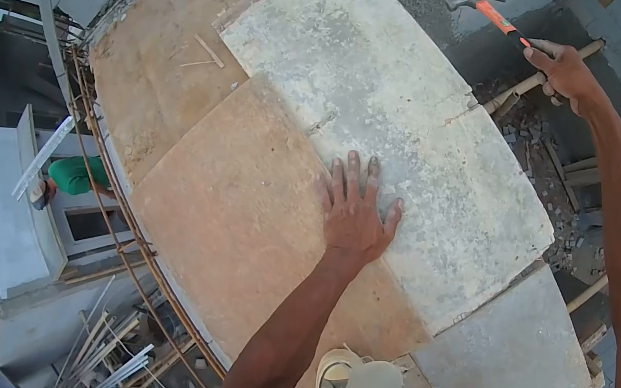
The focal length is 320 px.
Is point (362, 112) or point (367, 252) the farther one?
point (362, 112)

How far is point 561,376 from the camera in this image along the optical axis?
388 mm

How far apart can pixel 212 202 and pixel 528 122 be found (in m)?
4.986

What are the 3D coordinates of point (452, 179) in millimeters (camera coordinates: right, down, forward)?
(223, -29, 461)

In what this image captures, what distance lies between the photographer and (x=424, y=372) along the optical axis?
1.513ft

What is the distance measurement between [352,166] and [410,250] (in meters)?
0.162

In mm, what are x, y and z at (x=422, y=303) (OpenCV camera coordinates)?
(181, 176, 467)

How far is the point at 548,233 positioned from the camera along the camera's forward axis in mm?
421

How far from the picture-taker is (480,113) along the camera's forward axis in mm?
454

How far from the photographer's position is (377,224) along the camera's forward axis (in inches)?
17.70

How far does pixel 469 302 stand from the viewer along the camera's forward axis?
451mm

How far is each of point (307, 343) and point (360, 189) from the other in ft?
0.782

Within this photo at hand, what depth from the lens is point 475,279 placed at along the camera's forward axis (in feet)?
1.476

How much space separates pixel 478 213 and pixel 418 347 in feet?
0.817

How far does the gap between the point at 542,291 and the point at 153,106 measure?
2.712 ft

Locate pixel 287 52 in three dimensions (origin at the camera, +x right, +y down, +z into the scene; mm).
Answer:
(-45, -249, 510)

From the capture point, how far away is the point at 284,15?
510 millimetres

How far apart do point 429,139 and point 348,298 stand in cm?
29.1

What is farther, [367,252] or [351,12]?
[351,12]

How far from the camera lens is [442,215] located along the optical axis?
46.3cm
